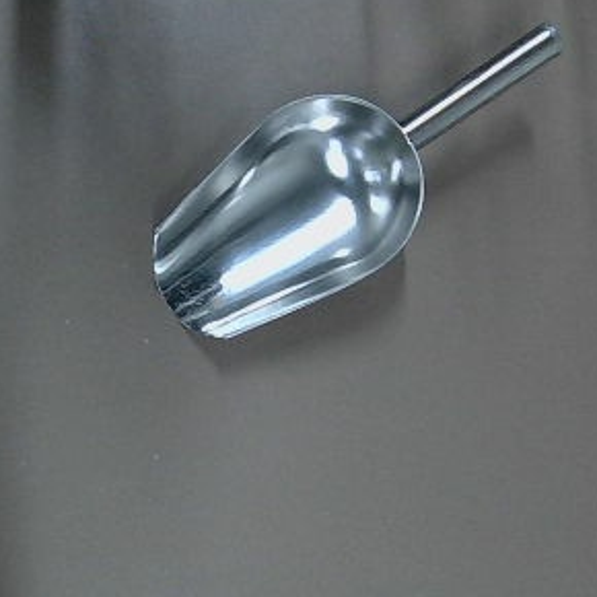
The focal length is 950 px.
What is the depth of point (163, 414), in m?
0.51
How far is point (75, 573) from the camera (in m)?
0.50
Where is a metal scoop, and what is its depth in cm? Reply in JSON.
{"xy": [315, 198], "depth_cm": 49.9}
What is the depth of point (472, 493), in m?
0.51
